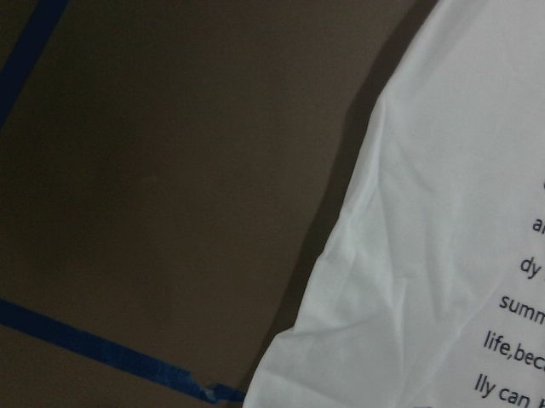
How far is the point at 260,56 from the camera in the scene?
0.18 m

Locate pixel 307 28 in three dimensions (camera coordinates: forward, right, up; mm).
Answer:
(186, 16, 84)

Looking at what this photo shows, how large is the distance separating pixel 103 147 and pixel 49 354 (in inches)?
3.66

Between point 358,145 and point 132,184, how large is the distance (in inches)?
4.23

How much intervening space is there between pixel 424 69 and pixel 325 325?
0.441 feet

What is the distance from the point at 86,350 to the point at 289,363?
0.09 m

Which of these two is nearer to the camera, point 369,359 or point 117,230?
point 117,230

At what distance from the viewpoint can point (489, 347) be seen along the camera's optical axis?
0.680ft

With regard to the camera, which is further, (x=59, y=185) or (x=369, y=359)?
(x=369, y=359)

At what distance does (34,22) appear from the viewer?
16.5 cm

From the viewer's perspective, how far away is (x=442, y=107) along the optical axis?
199 mm

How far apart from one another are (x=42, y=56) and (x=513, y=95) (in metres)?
0.23

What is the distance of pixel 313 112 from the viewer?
0.617ft

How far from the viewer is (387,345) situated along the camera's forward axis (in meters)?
0.20

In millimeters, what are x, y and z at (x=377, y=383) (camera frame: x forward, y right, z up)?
(196, 52, -88)

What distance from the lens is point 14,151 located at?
0.543 feet

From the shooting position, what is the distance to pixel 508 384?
8.20 inches

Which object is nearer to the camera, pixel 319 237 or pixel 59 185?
pixel 59 185

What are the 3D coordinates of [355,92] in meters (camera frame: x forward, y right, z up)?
(0.192, 0.040, 0.055)

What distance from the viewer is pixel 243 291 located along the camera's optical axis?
18.5cm

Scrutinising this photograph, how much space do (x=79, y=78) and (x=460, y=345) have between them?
8.77 inches
